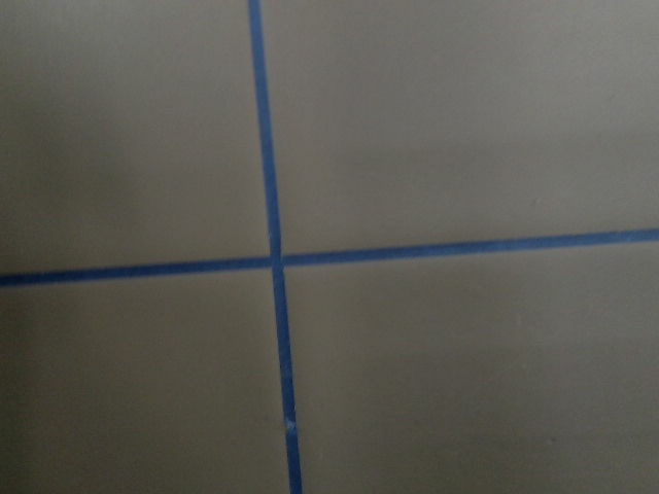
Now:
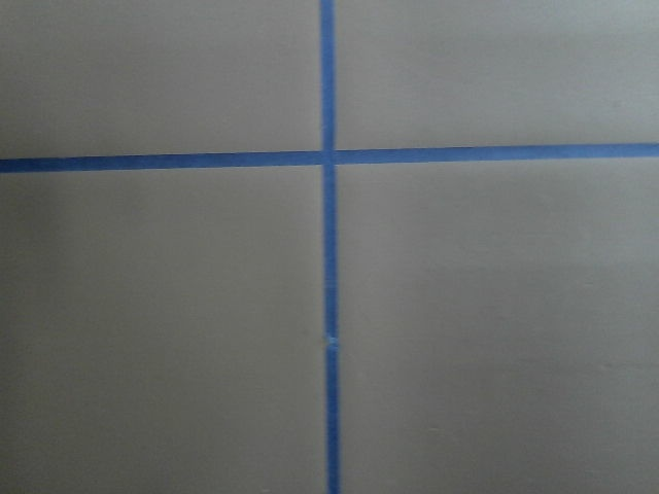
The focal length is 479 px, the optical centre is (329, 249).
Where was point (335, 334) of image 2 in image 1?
[294, 419]
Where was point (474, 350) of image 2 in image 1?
[420, 429]
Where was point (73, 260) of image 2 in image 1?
[58, 363]
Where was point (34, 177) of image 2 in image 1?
[22, 292]
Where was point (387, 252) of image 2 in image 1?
[335, 343]
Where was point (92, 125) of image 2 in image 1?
[70, 244]
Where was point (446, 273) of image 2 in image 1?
[390, 360]
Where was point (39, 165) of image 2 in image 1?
[26, 281]
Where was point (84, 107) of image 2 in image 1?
[63, 229]
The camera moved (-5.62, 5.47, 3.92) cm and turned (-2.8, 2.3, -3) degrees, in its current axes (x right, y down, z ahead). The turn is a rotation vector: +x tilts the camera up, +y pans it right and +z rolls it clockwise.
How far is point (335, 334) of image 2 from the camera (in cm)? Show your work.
Match in image 1: (294, 419)
Lens distortion: small
Without the rotation = (294, 419) rotated by (2.8, -2.3, 3) degrees = (267, 391)
Parallax in x = 267 - 335 = -68 px
Pixels from centre = 267 - 329 = -62 px
Depth = (focal length * move right - pixels from centre * move ahead) / parallax = (479 * (-5.62) - (-62) * 3.92) / (-68) = (-2691.98 - (-243.04)) / (-68) = -2448.94 / (-68) = 36.0 cm
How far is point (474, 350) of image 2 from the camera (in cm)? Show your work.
Match in image 1: (420, 429)
Lens distortion: small
Without the rotation = (420, 429) rotated by (2.8, -2.3, 3) degrees = (390, 406)
Parallax in x = 390 - 474 = -84 px
Pixels from centre = 390 - 329 = 61 px
Depth = (focal length * move right - pixels from centre * move ahead) / parallax = (479 * (-5.62) - 61 * 3.92) / (-84) = (-2691.98 - 239.12) / (-84) = -2931.1 / (-84) = 34.9 cm
